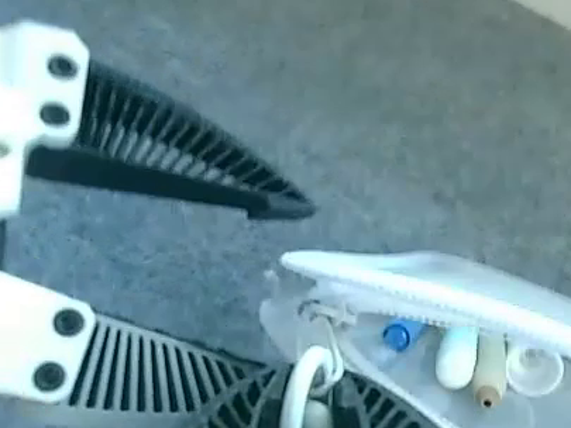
Measured from the camera, the farther of the spot at pixel [20, 21] and the spot at pixel [509, 375] is the spot at pixel [20, 21].
Seen from the camera, the spot at pixel [351, 104] lies at a depth of 448 mm.
The actual distance between the spot at pixel [6, 20] and the spot at pixel [346, 55] is close to 250 mm.
Measured from the camera, the spot at pixel [219, 111] is 438 mm away.
The spot at pixel [346, 55] is at a depth of 490 mm.
